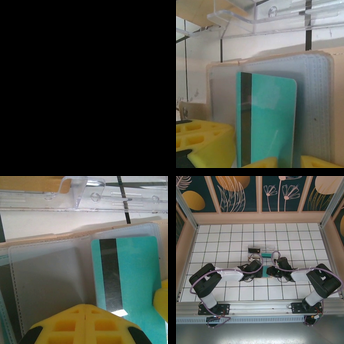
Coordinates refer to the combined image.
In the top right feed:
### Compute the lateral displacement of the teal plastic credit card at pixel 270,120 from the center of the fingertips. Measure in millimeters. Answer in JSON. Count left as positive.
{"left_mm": 10}

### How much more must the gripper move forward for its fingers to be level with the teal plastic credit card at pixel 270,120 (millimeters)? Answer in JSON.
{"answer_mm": 14}

